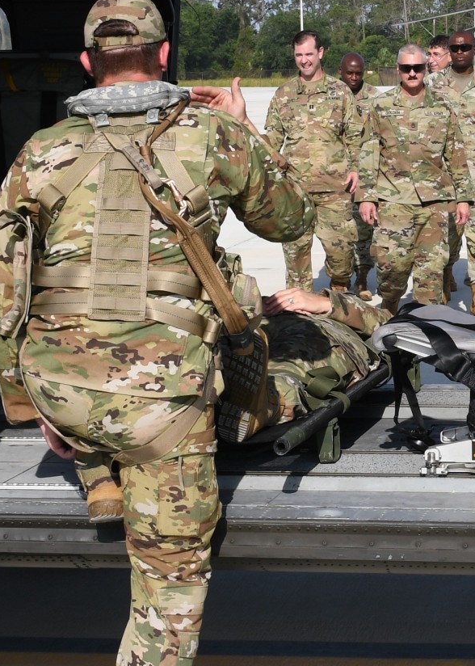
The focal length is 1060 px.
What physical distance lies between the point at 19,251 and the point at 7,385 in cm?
44

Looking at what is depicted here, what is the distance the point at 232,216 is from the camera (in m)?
15.2

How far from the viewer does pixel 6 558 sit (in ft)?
10.5

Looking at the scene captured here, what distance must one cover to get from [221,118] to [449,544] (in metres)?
1.32

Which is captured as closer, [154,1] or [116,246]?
[116,246]

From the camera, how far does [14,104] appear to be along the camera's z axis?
15.5 ft

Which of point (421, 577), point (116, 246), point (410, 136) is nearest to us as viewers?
point (116, 246)

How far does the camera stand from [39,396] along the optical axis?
2800mm

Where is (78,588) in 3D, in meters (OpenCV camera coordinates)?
(-0.65, 1.04, 4.31)

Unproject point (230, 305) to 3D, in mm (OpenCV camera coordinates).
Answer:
(-18, -74, 2790)

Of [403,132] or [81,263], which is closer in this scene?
[81,263]

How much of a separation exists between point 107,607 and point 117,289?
1878 mm

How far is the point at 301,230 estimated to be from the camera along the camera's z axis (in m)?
3.13

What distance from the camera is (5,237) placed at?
2783 millimetres

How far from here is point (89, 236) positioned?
2.69m

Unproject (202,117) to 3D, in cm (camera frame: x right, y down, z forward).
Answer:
(-9, -56, 276)

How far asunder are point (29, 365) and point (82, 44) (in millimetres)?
2466

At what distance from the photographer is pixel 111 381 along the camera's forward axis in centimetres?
269

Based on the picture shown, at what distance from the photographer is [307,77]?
8321 mm

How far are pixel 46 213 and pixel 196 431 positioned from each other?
0.68 metres

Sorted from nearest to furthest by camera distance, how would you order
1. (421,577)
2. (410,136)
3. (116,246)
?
(116,246) → (421,577) → (410,136)

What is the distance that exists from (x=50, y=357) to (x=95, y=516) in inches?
19.2

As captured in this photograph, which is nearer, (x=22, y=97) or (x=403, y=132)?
(x=22, y=97)
